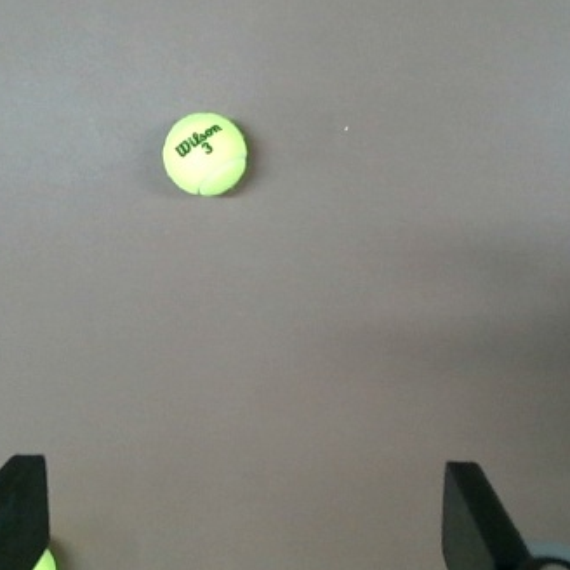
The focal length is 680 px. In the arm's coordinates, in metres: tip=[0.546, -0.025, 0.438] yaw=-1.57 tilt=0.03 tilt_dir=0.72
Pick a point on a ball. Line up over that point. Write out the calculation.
Ball: pixel (204, 148)
Spot straight below the gripper: (288, 281)
Gap right in the image ≈ -0.063 m
Gap up in the image ≈ 0.115 m
Image right, in the arm's axes = (cos(yaw), sin(yaw)) = (cos(-1.57), sin(-1.57)) = (0.001, -1.000)
Image up, in the arm's axes = (-sin(yaw), cos(yaw)) = (1.000, 0.001)
Move = gap right · image right + gap up · image up = -0.063 · (0.001, -1.000) + 0.115 · (1.000, 0.001) = (0.115, 0.063) m
Goal = tip + move = (0.546, -0.025) + (0.115, 0.063) = (0.661, 0.038) m
Length of the move = √(0.115² + 0.063²) = 0.131 m
Already lined up (within 0.02 m)? 0.131 ≥ 0.02, so no
